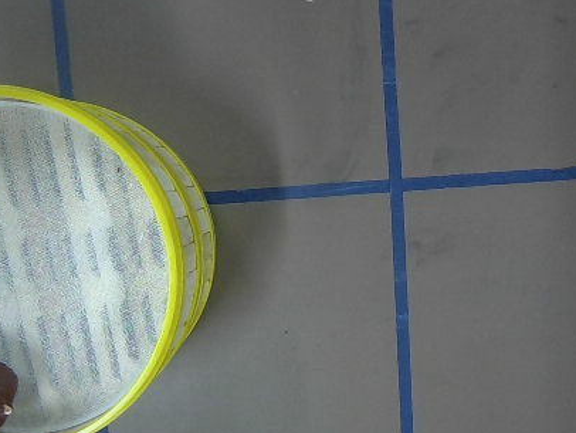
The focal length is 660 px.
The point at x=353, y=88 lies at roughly 20 inches from the camera.
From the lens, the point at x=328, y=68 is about 20 inches away.
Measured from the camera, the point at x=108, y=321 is 17 inches away.
